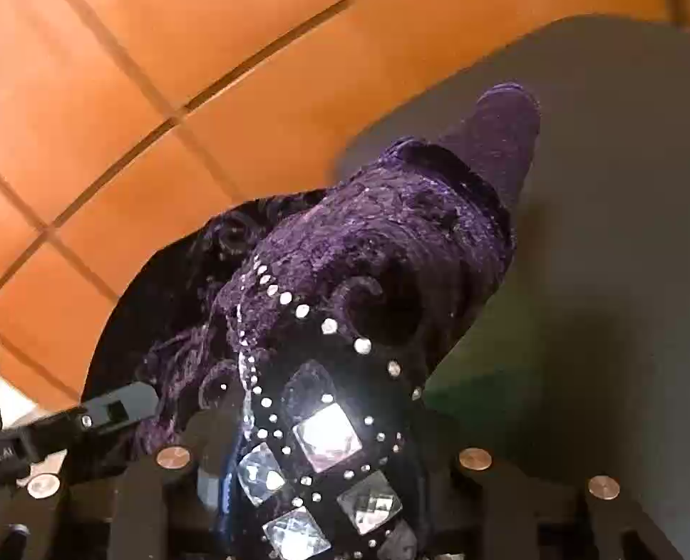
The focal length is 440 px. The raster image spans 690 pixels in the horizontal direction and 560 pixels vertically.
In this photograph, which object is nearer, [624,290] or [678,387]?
[678,387]

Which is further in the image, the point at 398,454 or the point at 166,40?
the point at 166,40

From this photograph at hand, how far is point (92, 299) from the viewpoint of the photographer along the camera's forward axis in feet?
2.92

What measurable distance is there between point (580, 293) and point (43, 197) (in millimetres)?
910

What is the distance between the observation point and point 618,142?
357mm

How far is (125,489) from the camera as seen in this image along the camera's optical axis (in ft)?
0.23

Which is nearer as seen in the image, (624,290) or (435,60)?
(624,290)

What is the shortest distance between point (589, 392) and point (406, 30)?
702mm

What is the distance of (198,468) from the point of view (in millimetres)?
82

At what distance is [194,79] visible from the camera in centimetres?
68.0

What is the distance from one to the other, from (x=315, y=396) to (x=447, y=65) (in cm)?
81.7

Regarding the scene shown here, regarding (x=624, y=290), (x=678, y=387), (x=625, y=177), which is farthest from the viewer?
(x=625, y=177)

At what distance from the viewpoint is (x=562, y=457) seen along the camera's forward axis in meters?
0.23

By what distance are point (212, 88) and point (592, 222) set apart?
0.65 meters

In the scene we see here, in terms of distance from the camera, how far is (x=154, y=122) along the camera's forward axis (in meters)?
0.71

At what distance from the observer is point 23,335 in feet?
2.94

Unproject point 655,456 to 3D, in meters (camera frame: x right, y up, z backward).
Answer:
(0.179, -0.103, -0.190)

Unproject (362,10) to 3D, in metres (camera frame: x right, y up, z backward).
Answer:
(0.036, 0.473, -0.668)

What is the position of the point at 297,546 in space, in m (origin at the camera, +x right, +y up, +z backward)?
(-0.009, -0.057, -0.081)

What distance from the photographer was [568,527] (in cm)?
6.7

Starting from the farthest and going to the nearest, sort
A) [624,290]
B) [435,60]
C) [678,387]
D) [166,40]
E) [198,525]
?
[435,60]
[166,40]
[624,290]
[678,387]
[198,525]

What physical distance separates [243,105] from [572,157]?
57.0 centimetres

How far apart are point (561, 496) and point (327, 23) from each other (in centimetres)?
77.6
